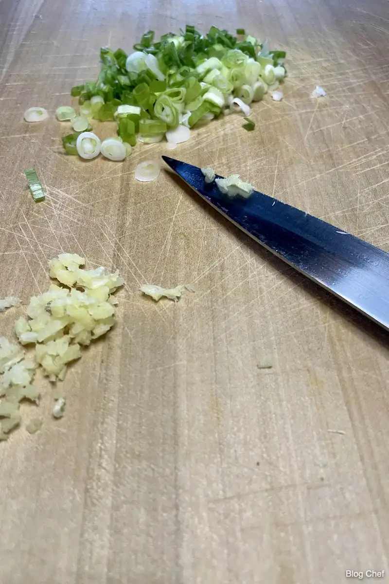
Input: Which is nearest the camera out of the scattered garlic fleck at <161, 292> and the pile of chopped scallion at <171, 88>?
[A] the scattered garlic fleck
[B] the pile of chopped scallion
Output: [A] the scattered garlic fleck
